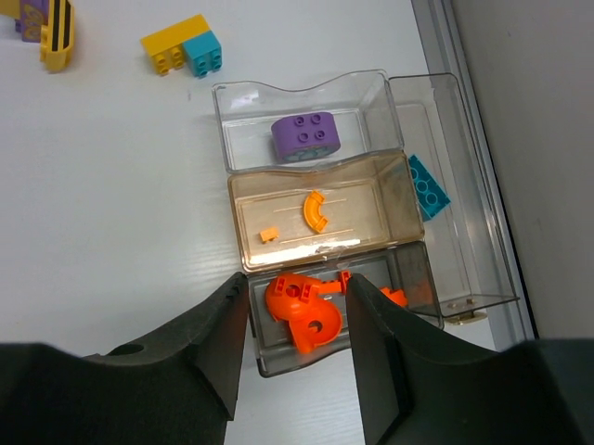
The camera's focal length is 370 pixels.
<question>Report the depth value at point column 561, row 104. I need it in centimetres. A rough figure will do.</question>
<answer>37</answer>
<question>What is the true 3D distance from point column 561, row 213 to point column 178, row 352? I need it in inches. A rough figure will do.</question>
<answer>17</answer>
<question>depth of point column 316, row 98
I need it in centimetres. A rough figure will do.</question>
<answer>38</answer>
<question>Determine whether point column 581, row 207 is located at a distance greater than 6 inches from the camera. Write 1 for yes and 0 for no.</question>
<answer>1</answer>
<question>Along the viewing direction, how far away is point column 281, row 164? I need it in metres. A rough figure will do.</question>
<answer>0.37</answer>
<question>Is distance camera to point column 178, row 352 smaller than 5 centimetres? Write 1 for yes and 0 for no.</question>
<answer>0</answer>
